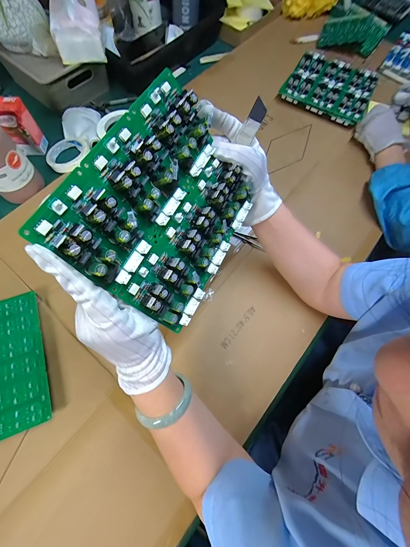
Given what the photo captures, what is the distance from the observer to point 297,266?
1.295 ft

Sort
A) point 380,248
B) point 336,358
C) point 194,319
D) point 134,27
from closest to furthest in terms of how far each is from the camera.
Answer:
point 336,358 < point 194,319 < point 380,248 < point 134,27

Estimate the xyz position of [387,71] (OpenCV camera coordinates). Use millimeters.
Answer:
(518, -574, 692)

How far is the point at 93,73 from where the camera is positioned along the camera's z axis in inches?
22.92

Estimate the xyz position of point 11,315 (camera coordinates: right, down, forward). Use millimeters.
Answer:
(-319, 69, 401)

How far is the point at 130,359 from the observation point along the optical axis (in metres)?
0.24

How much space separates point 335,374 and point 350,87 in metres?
0.70

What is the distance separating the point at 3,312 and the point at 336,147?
2.500 feet

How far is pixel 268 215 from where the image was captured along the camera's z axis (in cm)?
35.4

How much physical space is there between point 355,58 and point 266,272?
78.6 centimetres

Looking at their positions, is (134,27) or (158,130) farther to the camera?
(134,27)

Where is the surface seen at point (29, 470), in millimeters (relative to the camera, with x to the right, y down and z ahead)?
(-251, 283, 348)

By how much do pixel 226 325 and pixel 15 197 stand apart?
50.9 cm

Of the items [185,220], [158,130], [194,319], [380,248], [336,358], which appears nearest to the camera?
[158,130]

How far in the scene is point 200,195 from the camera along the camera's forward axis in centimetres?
28.1

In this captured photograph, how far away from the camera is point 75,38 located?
0.50m

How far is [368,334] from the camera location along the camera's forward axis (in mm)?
344

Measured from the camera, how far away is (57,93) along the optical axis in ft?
1.83

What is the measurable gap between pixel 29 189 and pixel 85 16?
0.37 metres

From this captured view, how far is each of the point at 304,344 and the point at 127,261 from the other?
13.19 inches

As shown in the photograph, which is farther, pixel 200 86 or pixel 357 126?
pixel 200 86

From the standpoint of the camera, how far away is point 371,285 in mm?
319

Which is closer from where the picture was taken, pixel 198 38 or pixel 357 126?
pixel 357 126
